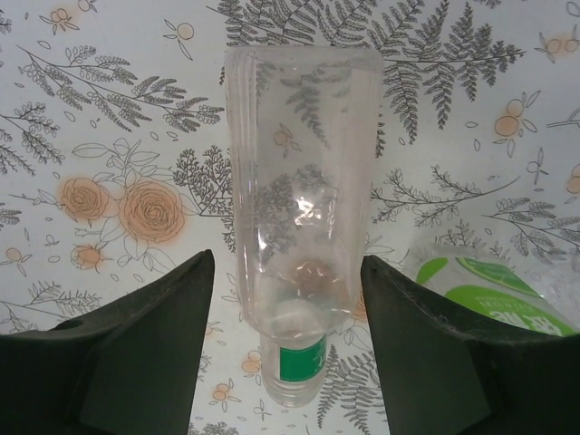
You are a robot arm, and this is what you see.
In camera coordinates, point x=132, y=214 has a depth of 21.8 centimeters.
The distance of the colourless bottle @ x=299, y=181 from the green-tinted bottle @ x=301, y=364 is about 10.4 centimeters.
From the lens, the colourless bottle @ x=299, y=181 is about 20.9 centimeters away.
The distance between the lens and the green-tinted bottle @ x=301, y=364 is 19.9 centimeters.
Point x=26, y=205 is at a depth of 21.7 centimeters.
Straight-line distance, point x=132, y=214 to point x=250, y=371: 13.7 centimeters.
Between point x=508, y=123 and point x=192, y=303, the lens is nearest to point x=192, y=303.
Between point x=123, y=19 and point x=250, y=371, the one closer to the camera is point x=123, y=19.
